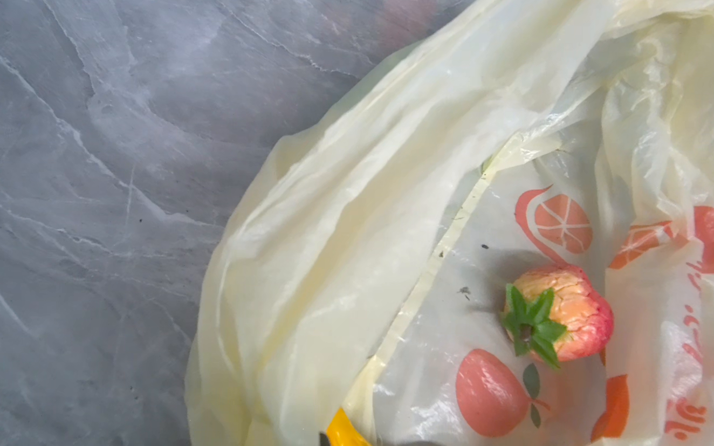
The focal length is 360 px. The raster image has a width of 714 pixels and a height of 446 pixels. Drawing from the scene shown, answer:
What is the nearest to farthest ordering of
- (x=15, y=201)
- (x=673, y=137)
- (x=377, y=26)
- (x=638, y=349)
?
(x=15, y=201)
(x=638, y=349)
(x=673, y=137)
(x=377, y=26)

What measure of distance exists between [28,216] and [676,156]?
37.6 cm

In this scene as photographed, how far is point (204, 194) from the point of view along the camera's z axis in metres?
0.197

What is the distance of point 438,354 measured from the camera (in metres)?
0.210

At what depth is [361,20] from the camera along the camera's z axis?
1.049 feet

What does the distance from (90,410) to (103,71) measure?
0.591ft

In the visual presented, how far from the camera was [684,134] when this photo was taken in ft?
0.858

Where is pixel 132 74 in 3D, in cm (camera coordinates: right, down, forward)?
(-13.9, -8.6, 21.5)

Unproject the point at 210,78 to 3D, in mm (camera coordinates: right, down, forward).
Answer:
(-98, -89, 235)

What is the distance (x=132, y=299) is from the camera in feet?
0.527

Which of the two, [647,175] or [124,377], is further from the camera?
[647,175]

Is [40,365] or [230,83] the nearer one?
[40,365]

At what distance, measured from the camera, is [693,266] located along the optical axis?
0.230 meters

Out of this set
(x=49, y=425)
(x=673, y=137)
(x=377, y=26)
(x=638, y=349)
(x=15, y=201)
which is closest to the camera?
(x=49, y=425)

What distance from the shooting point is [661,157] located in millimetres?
257

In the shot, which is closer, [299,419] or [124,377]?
[299,419]

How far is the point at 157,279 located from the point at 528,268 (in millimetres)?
234

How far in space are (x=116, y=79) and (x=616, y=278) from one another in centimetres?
32.5

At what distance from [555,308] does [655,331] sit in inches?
1.76

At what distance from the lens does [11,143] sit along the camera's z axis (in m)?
0.171

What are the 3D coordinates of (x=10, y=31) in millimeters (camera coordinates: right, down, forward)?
(-205, -107, 198)

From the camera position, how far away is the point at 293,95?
0.253m

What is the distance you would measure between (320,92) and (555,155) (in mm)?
185
